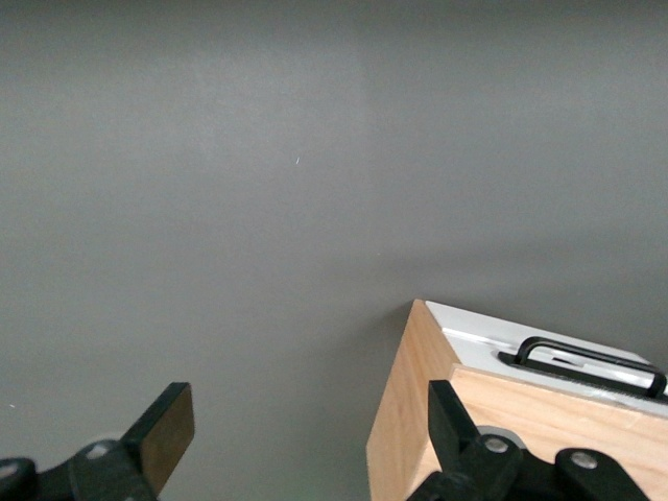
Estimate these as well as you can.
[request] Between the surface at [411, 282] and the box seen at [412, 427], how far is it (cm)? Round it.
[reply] 20 cm
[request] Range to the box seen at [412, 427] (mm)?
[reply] 447 mm
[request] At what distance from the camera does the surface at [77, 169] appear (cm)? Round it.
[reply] 55 cm
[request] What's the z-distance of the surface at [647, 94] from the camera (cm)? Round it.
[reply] 53 cm
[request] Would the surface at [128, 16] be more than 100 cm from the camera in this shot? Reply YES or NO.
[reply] NO
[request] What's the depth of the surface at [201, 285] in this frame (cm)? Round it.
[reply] 58 cm
